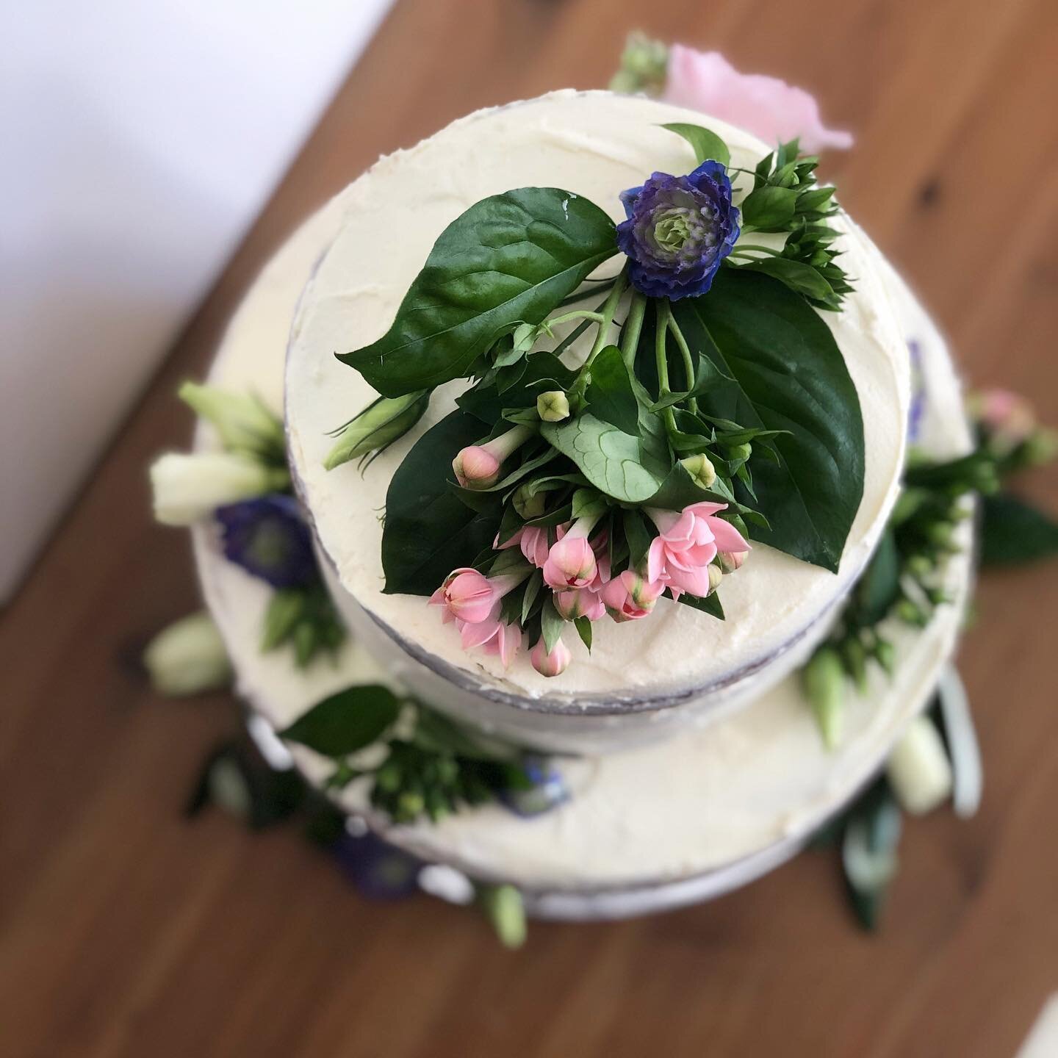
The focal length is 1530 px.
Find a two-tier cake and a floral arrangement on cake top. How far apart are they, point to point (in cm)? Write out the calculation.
Two-tier cake: pixel (658, 663), depth: about 39.0 cm
Floral arrangement on cake top: pixel (623, 411), depth: about 34.8 cm
Offset across the image: about 6.2 cm
Depth offset = 39.0 - 34.8 = 4.2 cm
Distance = sqrt(offset across the image^2 + depth offset^2) = sqrt(6.2^2 + 4.2^2) = 7.5 cm
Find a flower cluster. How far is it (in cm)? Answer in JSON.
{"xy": [585, 580], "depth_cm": 33.8}
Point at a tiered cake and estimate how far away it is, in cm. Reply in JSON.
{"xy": [652, 682], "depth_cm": 39.0}
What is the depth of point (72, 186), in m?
0.58
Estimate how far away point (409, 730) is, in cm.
51.6
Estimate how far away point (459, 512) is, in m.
0.37
